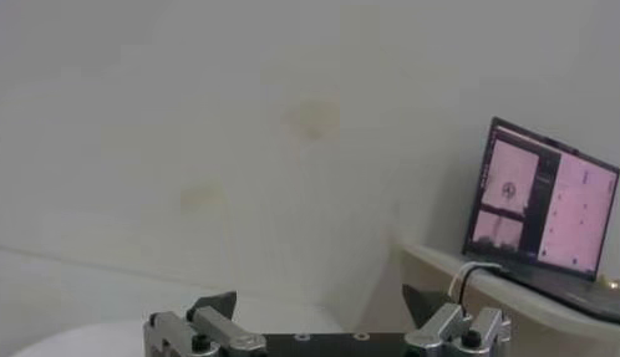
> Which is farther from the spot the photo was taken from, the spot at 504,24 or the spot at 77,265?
spot at 504,24
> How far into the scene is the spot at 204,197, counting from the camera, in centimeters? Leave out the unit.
67.5
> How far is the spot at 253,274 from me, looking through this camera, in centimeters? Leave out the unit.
70.9
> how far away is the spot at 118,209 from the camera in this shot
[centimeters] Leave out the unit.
63.6
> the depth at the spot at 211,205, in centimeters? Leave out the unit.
67.9
